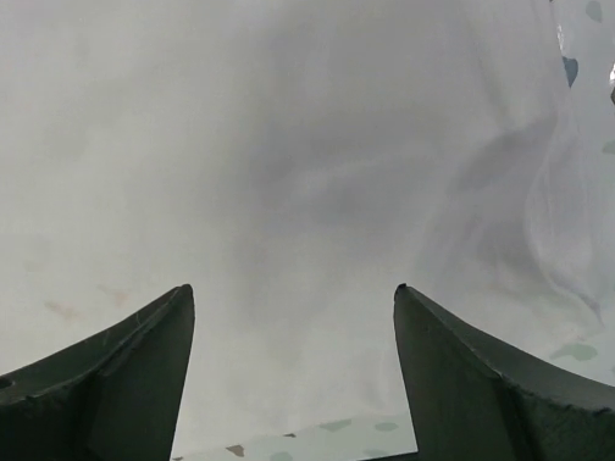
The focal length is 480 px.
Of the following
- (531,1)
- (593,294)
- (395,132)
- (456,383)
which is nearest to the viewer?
(456,383)

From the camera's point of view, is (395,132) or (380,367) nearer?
(395,132)

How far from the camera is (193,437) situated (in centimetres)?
27.3

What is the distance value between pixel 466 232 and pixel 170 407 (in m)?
0.128

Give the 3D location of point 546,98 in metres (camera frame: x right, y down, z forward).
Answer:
(0.080, -0.044, 0.162)

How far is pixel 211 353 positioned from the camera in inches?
9.38

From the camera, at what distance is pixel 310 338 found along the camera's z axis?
0.742 feet

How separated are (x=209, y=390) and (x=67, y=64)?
0.557 feet

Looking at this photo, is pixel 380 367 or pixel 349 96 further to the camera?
pixel 380 367

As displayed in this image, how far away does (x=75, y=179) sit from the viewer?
0.199m

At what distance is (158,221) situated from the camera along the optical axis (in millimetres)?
204

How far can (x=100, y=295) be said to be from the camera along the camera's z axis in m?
0.229

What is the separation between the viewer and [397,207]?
18.8cm

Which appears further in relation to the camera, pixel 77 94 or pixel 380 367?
pixel 380 367

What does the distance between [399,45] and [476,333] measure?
0.101 metres

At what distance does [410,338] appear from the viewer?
129 mm

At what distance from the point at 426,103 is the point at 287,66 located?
0.050m

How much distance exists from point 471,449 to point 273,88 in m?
0.131

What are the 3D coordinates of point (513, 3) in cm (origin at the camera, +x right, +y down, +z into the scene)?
(6.4, -7.1, 15.0)

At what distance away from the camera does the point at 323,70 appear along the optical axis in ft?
0.546

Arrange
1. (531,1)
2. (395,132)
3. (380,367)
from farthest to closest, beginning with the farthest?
(380,367), (395,132), (531,1)

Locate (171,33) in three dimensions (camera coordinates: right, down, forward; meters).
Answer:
(-0.047, -0.068, 0.166)

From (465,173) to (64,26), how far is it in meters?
0.154
